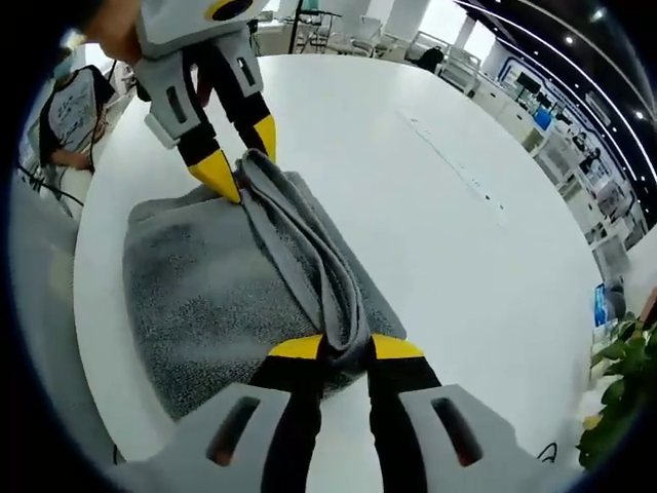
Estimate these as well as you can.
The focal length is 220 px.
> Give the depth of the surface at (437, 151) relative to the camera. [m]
0.316 meters
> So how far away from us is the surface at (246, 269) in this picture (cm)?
13.6 centimeters
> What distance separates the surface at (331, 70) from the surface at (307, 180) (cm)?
43.4 centimeters
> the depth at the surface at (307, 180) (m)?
0.224 meters
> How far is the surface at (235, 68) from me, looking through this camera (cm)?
10.9 centimeters
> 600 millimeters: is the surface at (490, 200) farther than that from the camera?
nope
